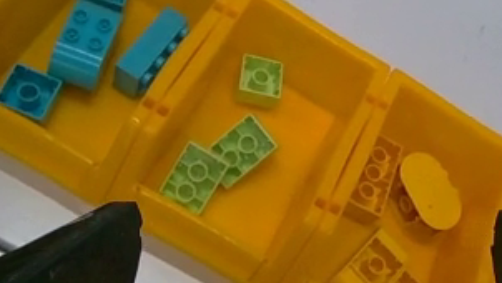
Centered and lined up on top of the yellow plastic tray @ x=12, y=25, would the light green brick @ x=260, y=75 extend past both ends of it?
a. yes b. no
b
If the light green brick @ x=260, y=75 were laid flat and centered on top of the yellow plastic tray @ x=12, y=25, would it overhang the edges?
a. yes b. no
b
Suppose two grippers wait at opposite side edges of the image. Which one, right or left, has the longer reach to the yellow plastic tray @ x=12, y=25?
a. right b. left
a
Would cropping away the left half of the photo leave the yellow plastic tray @ x=12, y=25 in it?
a. no b. yes
a
